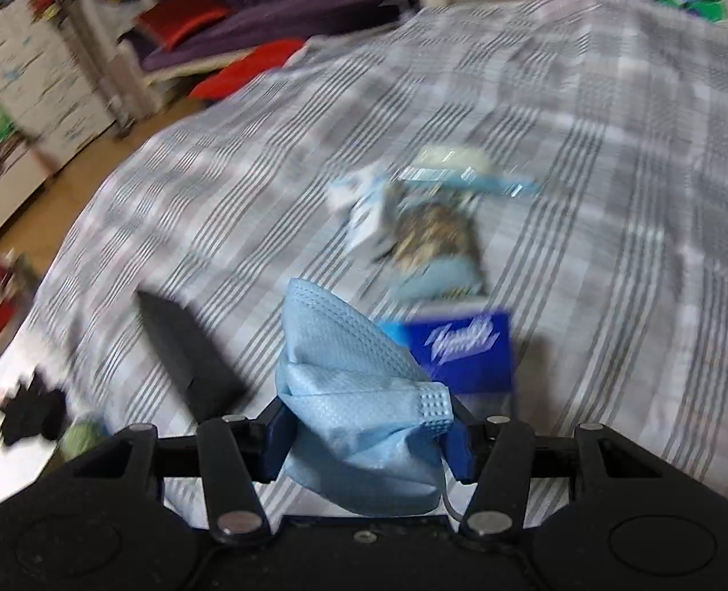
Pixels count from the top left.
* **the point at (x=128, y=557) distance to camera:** 44 mm
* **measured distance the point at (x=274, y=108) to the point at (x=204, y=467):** 661 mm
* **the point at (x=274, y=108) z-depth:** 631 mm
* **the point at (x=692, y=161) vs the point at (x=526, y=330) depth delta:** 85 mm
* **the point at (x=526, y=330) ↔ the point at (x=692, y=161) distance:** 363 mm
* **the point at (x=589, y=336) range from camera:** 297 mm
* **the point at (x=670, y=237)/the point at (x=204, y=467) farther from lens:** the point at (x=670, y=237)
